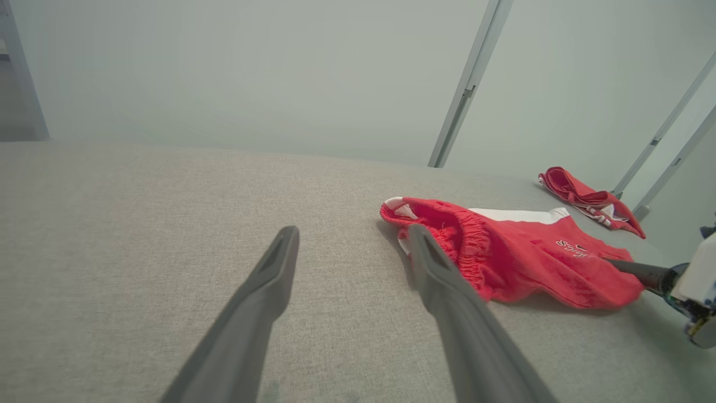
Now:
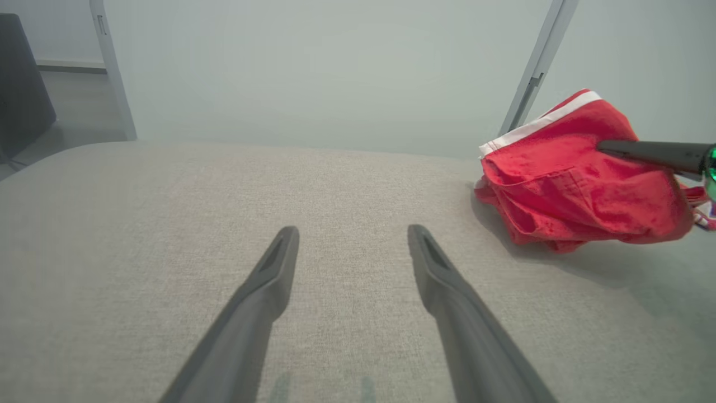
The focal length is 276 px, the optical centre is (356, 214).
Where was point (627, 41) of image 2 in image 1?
[548, 58]
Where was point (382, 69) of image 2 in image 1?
[323, 73]
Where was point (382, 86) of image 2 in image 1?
[324, 90]
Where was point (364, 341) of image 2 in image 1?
[273, 357]
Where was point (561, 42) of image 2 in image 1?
[490, 57]
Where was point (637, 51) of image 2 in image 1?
[556, 68]
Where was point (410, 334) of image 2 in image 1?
[323, 345]
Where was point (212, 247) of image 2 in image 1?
[109, 263]
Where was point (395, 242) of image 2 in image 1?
[318, 250]
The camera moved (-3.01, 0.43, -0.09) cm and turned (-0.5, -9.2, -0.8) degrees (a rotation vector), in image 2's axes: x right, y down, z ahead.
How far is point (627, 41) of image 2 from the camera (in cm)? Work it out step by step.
Match in image 1: (548, 58)
Lens distortion: too large to triangulate
Depth ≈ 65.5 cm
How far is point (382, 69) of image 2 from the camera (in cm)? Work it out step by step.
Match in image 1: (323, 73)
Lens distortion: small
Without the rotation = (323, 73) rotated by (0.5, 9.2, 0.8) degrees = (369, 71)
Disparity in x = 369 - 382 = -13 px
Pixels from centre = 369 - 356 = 13 px
Depth = (focal length × move right - pixels from centre × move ahead) / disparity = (276 × (-3.01) - 13 × (-0.09)) / (-13) = (-830.76 - (-1.17)) / (-13) = -829.59 / (-13) = 63.8 cm
